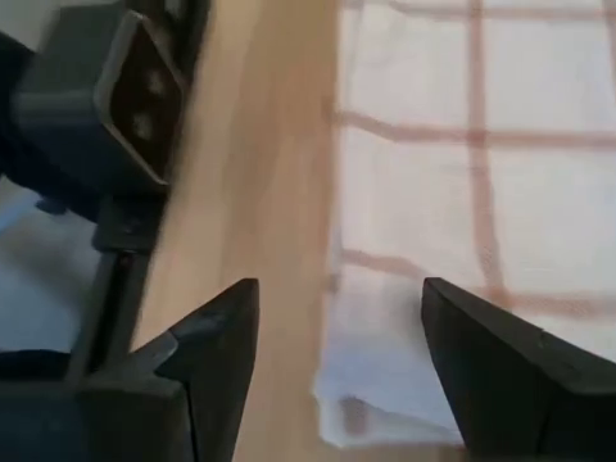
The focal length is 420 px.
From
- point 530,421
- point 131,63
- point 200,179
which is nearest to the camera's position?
point 530,421

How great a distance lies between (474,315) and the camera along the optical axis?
3.25 inches

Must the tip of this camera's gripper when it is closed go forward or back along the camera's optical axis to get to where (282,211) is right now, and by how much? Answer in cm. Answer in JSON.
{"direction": "forward", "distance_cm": 3.8}

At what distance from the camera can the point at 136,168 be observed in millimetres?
129

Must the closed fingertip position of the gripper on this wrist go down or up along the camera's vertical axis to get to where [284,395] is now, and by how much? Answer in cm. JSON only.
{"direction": "down", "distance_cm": 3.0}

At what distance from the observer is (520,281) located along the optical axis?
13.2 cm

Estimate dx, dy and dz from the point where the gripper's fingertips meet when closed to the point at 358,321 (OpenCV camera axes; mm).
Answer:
(5, 8, 16)

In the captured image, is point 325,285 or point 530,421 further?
point 325,285

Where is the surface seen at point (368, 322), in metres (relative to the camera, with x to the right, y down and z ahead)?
(0.018, 0.027, 0.124)

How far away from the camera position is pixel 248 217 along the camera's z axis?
147 mm

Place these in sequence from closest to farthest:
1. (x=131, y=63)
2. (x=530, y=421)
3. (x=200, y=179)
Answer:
(x=530, y=421) < (x=131, y=63) < (x=200, y=179)

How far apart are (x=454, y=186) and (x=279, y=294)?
0.072 metres

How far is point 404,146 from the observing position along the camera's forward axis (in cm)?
15.4

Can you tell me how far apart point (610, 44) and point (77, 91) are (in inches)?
7.72

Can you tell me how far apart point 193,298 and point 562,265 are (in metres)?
0.120

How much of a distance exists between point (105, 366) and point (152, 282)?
29 millimetres

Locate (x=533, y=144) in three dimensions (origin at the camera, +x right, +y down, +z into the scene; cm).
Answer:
(8.2, -3.1, 15.1)

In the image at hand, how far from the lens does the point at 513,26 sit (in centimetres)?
17.5

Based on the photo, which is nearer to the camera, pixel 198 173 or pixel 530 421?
pixel 530 421

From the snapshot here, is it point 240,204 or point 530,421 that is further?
point 240,204

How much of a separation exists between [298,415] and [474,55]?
0.151 metres

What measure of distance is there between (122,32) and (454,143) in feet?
0.377

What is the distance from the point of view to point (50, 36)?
11.7 centimetres

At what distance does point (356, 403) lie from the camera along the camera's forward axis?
0.119 m

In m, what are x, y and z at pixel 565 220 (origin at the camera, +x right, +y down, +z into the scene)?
(0.086, -0.004, 0.139)

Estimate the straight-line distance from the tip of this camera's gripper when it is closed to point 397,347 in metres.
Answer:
0.025

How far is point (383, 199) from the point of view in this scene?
0.476ft
